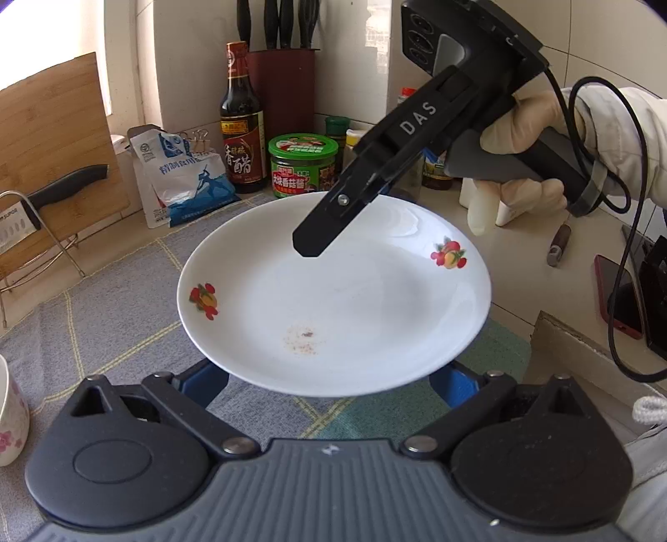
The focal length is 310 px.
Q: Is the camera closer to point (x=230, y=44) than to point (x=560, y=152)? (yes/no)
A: No
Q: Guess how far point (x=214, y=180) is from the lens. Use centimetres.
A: ~41.1 centimeters
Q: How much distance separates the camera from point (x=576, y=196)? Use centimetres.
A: ~15.0 centimeters
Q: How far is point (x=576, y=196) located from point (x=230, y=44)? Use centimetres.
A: ~45.0 centimeters
